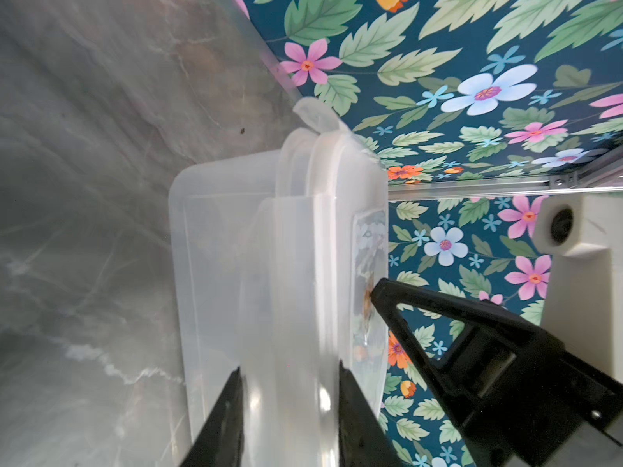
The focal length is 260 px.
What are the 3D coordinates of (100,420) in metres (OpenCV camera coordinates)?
(-0.077, 0.064, 0.090)

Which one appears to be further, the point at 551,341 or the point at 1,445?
the point at 551,341

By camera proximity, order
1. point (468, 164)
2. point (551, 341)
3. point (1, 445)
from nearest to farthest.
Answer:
point (1, 445) < point (551, 341) < point (468, 164)

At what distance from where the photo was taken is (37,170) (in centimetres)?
7.4

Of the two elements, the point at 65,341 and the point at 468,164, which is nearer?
the point at 65,341

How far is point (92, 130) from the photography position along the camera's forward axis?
8.7 centimetres

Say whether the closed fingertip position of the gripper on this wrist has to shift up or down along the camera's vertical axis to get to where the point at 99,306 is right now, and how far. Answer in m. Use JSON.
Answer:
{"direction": "up", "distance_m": 0.027}

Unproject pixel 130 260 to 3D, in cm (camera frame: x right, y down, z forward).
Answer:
(-7.3, 1.0, 10.0)

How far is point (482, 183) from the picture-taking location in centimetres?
60.5

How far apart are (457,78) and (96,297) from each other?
0.35 metres

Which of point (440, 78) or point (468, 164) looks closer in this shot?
point (440, 78)

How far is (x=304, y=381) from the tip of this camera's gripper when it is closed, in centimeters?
1.8

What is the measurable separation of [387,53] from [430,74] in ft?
0.20

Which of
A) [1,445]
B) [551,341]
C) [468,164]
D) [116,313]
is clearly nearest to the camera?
[1,445]

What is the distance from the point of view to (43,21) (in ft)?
0.25

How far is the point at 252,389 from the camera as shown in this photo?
88 millimetres

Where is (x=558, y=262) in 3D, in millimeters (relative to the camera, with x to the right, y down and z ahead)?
(136, 15, 152)

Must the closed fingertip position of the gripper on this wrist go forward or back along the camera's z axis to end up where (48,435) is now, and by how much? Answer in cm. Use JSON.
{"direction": "back", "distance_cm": 1.9}

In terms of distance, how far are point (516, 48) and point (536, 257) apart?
492mm

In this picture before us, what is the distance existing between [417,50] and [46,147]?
0.28m

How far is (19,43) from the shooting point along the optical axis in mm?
70

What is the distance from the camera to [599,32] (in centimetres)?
23.4

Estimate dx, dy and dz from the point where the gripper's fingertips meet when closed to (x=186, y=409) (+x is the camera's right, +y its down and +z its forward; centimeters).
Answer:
(-5.7, 3.2, 3.2)

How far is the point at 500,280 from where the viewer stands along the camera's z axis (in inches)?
23.81

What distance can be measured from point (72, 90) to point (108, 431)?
11.5 centimetres

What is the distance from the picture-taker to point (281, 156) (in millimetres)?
80

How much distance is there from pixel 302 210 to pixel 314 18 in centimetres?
20.0
